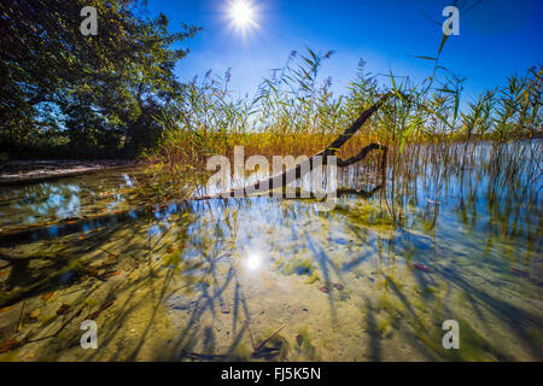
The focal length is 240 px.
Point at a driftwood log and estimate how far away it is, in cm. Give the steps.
Pixel: (315, 159)
Opposite edges: (194, 198), (392, 94)
Size in the image = √((392 - 194)² + (198 - 94)²) = 224 px
Physical size ≈ 210.0 cm
Depth = focal length · physical size / size in the image = 240 · 210.0 / 224 = 225.0 cm
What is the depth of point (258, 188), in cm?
224.8
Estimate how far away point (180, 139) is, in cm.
247.6
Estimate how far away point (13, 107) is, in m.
2.294
